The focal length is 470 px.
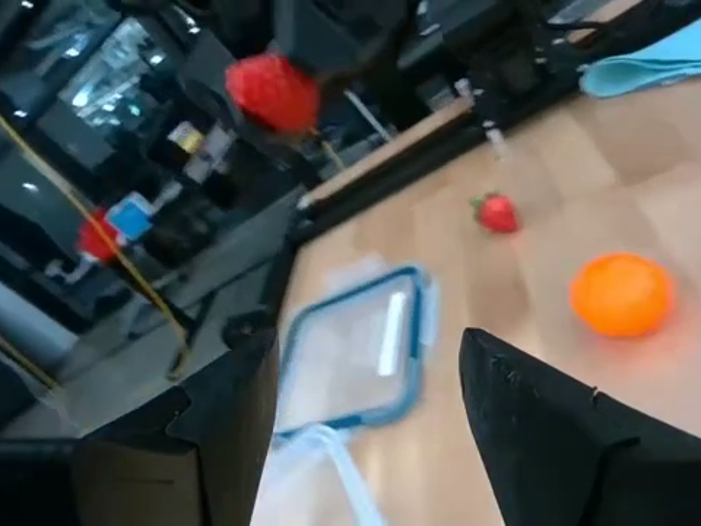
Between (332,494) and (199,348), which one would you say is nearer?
(332,494)

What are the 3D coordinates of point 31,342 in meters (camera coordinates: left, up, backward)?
(2.850, -0.710, -4.056)

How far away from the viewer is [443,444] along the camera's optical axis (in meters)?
0.32

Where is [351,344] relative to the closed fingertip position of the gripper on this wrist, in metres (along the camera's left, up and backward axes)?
(0.005, -0.056, -0.334)

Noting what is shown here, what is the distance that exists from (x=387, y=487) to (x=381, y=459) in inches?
0.90

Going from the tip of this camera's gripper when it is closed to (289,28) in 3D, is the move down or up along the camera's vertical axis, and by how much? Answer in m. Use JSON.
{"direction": "up", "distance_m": 0.091}

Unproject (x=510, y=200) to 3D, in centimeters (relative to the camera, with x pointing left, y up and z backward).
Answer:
(-15.3, 6.0, -46.0)

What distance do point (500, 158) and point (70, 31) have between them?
145.34 inches

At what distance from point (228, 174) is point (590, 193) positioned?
30.4 centimetres

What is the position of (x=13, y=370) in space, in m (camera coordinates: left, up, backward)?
(2.810, -0.895, -3.777)

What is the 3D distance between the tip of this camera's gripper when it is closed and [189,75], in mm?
152

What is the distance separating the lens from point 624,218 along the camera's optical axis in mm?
358

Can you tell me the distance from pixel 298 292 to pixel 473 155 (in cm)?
27.0

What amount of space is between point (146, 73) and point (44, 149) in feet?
3.34

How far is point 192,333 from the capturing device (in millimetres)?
3058

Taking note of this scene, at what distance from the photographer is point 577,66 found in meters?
0.51

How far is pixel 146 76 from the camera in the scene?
3358mm

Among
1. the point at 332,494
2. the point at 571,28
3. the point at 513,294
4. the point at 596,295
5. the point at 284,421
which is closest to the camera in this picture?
the point at 596,295

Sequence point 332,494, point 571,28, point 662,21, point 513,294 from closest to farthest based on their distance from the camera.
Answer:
1. point 332,494
2. point 513,294
3. point 662,21
4. point 571,28

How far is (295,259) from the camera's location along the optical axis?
67.2 cm

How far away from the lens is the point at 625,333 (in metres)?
0.28

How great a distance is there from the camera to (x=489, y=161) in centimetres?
53.5

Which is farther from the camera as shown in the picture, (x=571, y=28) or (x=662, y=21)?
(x=571, y=28)

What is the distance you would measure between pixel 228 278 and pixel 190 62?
3275 mm

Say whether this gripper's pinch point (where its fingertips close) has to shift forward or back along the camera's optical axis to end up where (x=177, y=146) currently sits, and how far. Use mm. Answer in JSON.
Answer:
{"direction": "forward", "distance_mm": 128}

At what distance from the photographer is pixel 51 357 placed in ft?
13.56
